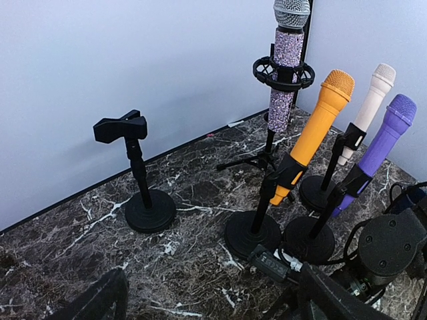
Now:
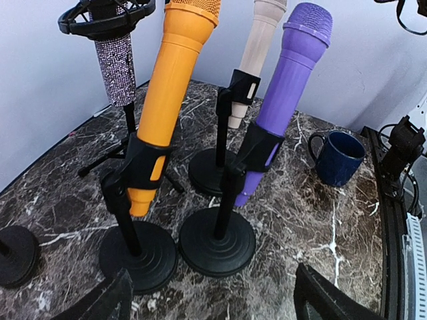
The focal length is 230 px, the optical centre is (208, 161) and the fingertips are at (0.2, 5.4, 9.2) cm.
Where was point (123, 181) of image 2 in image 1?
[278, 179]
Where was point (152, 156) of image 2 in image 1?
[297, 169]
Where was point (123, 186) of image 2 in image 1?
[277, 182]
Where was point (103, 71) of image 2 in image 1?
[271, 107]
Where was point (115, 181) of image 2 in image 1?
[274, 177]
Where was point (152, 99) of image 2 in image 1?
[304, 135]
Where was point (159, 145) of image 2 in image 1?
[302, 164]
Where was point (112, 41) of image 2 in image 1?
[284, 92]
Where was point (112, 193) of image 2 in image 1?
[270, 184]
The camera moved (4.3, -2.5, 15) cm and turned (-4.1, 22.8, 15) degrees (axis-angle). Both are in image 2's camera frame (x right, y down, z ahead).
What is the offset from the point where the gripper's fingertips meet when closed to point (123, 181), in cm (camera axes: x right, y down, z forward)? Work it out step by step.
In image 1: (278, 179)
Lens distortion: too large to triangulate
Estimated depth: about 18.8 cm
Right of the camera: about -7.3 cm
Down from the camera: about 1.8 cm
Offset = (right, down, depth) - fingertips = (-7.3, 1.8, 18.8) - (0.2, 5.4, 9.2) = (-7.5, -3.6, 9.6) cm
Is that point where the fingertips would close? no
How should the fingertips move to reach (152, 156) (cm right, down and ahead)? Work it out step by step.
In image 1: (297, 169)
Lens distortion: too large to triangulate
Estimated depth: about 19.8 cm
Right of the camera = (x - centre x) * depth / focal length = (152 - 208) * 19.8 / 230 = -4.8 cm
Down from the camera = (y - centre y) * depth / focal length = (156 - 161) * 19.8 / 230 = -0.4 cm
Offset = (right, down, depth) - fingertips = (-4.8, -0.4, 19.8) - (0.2, 5.4, 9.2) = (-5.0, -5.8, 10.6) cm
Is that point where the fingertips would close? no
